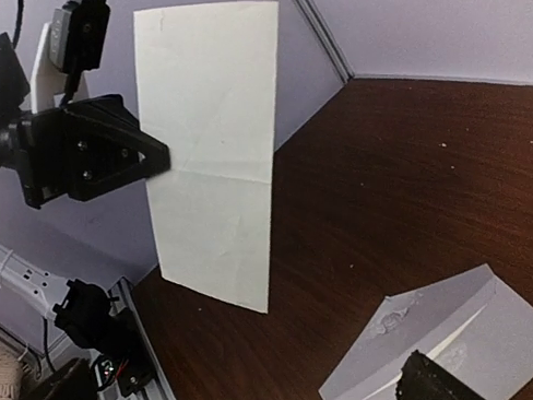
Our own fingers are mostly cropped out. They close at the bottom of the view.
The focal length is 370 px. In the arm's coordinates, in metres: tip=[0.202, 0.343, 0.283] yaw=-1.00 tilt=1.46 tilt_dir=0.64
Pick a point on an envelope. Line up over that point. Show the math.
Envelope: at (469, 321)
Where the gripper would land: below the picture
Gap right in the picture ≈ 0.084 m
Gap up in the picture ≈ 0.137 m
Picture right, in the arm's axes = (cos(yaw), sin(yaw)) = (cos(-1.00), sin(-1.00)) = (0.540, -0.841)
Picture up, in the arm's axes = (-sin(yaw), cos(yaw)) = (0.841, 0.540)
Move = gap right × picture right + gap up × picture up = 0.084 × (0.540, -0.841) + 0.137 × (0.841, 0.540) = (0.161, 0.003) m
Goal = tip + move = (0.202, 0.343) + (0.161, 0.003) = (0.363, 0.346) m
Length of the move = √(0.161² + 0.003²) = 0.161 m
Lined up before the move (within 0.02 m)? 0.161 ≥ 0.02, so no
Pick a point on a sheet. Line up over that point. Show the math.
Sheet: at (204, 56)
Where the gripper would land: below the picture
Gap right in the picture ≈ 0.014 m
Gap up in the picture ≈ 0.140 m
Picture right, in the arm's axes = (cos(yaw), sin(yaw)) = (cos(-1.00), sin(-1.00)) = (0.540, -0.841)
Picture up, in the arm's axes = (-sin(yaw), cos(yaw)) = (0.841, 0.540)
Move = gap right × picture right + gap up × picture up = 0.014 × (0.540, -0.841) + 0.140 × (0.841, 0.540) = (0.125, 0.064) m
Goal = tip + move = (0.202, 0.343) + (0.125, 0.064) = (0.327, 0.407) m
Length of the move = √(0.125² + 0.064²) = 0.140 m
Lined up before the move (within 0.02 m)? 0.140 ≥ 0.02, so no
